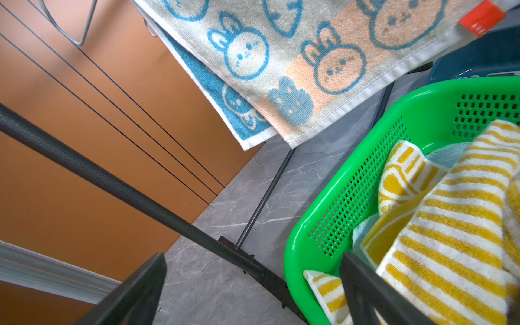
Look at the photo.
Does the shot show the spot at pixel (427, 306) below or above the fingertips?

below

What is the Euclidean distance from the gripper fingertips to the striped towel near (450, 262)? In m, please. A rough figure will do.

0.17 m

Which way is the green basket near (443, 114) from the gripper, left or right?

right

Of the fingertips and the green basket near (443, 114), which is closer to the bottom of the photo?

the fingertips

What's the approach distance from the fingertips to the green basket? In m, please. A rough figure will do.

0.23 m

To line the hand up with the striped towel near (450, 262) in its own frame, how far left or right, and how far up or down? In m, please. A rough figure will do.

right: 0.16 m / down: 0.05 m

